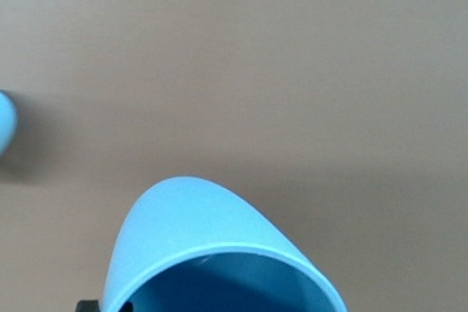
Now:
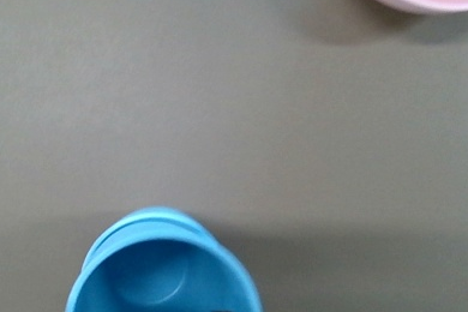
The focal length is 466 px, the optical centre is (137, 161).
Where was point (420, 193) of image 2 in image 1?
[192, 89]
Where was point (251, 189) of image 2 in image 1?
[60, 75]
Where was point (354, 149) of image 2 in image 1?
[143, 49]
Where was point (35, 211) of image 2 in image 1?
out of view
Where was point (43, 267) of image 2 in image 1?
out of view
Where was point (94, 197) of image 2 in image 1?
out of view
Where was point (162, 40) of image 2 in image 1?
out of view
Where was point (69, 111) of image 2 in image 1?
out of view
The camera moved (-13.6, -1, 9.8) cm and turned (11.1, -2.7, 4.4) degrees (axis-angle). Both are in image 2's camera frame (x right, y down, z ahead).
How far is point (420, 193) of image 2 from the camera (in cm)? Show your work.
Match in image 1: (192, 89)
Lens distortion: small
With the camera's turn undone = (192, 89) rotated by (-11.1, 2.7, -4.4) degrees = (211, 175)
Shift in x = 211 − 420 = -209 px
Pixels from centre = 211 − 137 = 74 px
Depth = (focal length × move right − pixels from centre × move ahead) / shift = (466 × (-13.6) − 74 × 9.8) / (-209) = (-6337.6 − 725.2) / (-209) = -7062.8 / (-209) = 33.8 cm
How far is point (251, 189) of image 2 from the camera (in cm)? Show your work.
Match in image 1: (60, 75)
Lens distortion: small
With the camera's turn undone = (60, 75) rotated by (-11.1, 2.7, -4.4) degrees = (81, 172)
Shift in x = 81 − 251 = -170 px
Pixels from centre = 81 − 137 = -56 px
Depth = (focal length × move right − pixels from centre × move ahead) / shift = (466 × (-13.6) − (-56) × 9.8) / (-170) = (-6337.6 − (-548.8)) / (-170) = -5788.8 / (-170) = 34.1 cm
